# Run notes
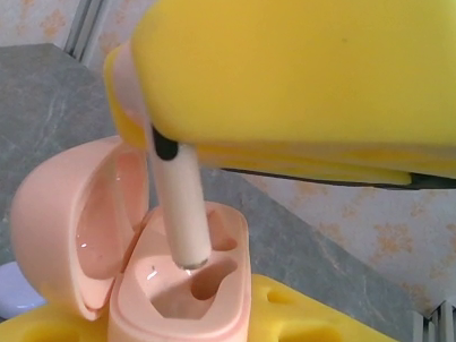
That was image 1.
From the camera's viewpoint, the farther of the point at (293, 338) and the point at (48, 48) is the point at (48, 48).
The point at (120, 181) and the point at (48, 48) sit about 0.74 meters from each other.
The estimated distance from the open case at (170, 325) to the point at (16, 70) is 0.66 meters.
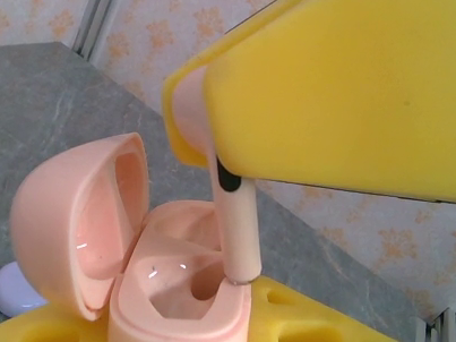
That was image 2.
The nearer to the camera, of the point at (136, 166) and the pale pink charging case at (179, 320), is the pale pink charging case at (179, 320).
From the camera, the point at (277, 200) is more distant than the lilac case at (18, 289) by 0.42 meters.
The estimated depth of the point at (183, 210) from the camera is 0.09 meters.
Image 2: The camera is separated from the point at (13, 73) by 0.60 meters.
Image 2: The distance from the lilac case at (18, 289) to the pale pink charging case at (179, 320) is 0.32 meters.
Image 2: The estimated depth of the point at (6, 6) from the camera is 0.61 meters.
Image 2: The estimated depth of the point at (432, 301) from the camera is 0.70 meters.
